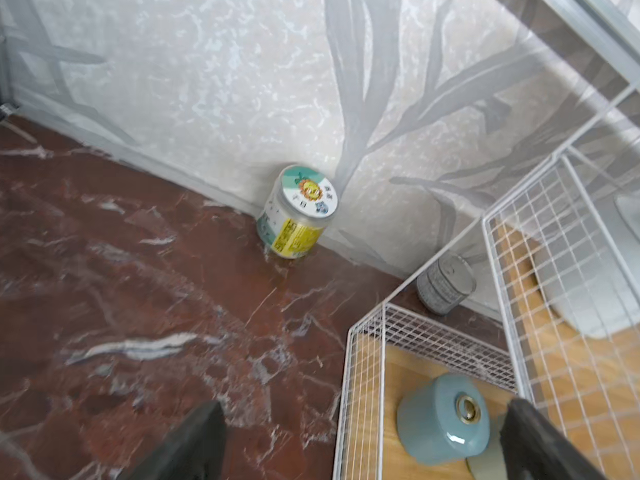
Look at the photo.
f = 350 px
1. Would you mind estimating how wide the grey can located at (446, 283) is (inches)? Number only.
3.7
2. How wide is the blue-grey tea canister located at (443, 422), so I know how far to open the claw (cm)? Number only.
10.0
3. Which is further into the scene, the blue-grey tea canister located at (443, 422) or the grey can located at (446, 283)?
grey can
